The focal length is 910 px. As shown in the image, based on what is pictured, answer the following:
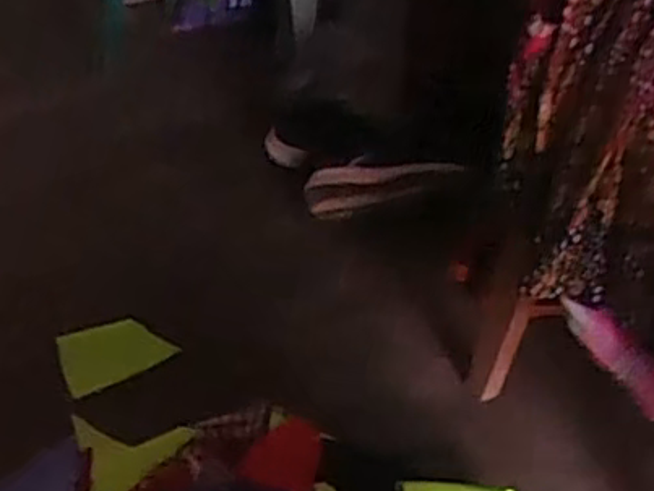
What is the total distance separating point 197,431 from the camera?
997 millimetres

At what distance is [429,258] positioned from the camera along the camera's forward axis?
4.457 ft

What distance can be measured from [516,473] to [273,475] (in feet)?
1.04

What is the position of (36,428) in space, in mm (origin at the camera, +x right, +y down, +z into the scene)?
(-536, 339, 1664)

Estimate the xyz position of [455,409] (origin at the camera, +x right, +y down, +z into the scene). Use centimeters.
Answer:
(17.9, 22.9, 124.8)

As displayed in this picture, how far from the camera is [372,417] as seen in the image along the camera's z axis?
1.27m

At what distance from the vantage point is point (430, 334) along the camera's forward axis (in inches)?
47.28

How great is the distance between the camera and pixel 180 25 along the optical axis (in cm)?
225.0

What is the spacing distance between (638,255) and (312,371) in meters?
0.54

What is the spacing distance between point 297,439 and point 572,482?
14.05 inches

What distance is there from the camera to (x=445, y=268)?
136.1 centimetres

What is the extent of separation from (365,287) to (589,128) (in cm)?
67.3

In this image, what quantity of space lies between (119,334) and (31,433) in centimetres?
55.0

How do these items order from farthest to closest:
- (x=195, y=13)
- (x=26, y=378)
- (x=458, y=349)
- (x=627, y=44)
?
(x=195, y=13) > (x=26, y=378) > (x=458, y=349) > (x=627, y=44)

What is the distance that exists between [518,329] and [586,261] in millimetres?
233

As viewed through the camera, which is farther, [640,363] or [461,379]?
[461,379]

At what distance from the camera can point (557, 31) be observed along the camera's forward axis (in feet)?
2.74

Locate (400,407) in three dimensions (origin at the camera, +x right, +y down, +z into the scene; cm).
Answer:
(10.2, 22.8, 125.7)

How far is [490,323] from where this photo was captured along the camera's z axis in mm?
1180

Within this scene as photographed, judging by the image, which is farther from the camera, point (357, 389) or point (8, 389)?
point (8, 389)

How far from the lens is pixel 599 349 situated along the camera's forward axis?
2.978ft

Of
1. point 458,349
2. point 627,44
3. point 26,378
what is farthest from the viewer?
point 26,378
